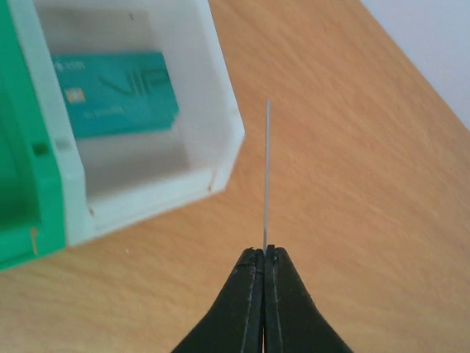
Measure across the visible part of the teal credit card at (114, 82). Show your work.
Actual size ≈ 6.3 cm
Endpoints: (112, 54), (120, 133)
Apparent size = √((120 − 112)² + (133 − 54)²) = 79 px
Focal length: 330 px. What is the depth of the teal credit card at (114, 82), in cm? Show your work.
Distance from the camera = focal length × actual size / apparent size = 330 × 6.3 / 79 = 26.3 cm
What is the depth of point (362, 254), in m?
0.427
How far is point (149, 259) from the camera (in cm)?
25.7
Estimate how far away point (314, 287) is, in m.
0.364
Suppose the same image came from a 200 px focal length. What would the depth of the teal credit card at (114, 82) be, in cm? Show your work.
Distance from the camera = focal length × actual size / apparent size = 200 × 6.3 / 79 = 15.9 cm
